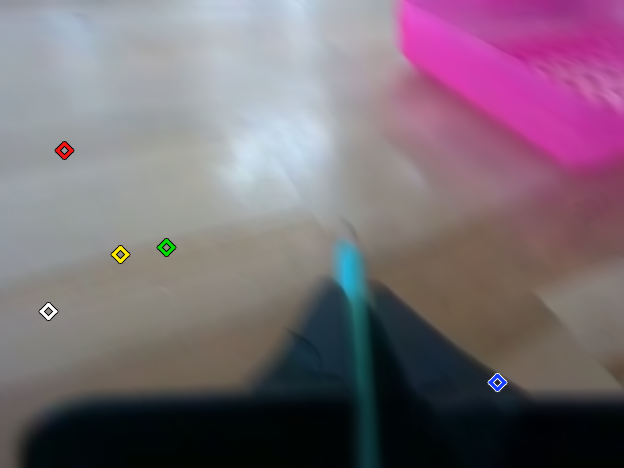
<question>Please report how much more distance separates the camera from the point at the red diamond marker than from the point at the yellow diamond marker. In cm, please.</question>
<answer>4.1 cm.</answer>
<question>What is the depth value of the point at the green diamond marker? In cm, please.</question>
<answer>16.9 cm.</answer>
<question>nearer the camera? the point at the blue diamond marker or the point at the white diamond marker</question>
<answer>The point at the blue diamond marker.</answer>
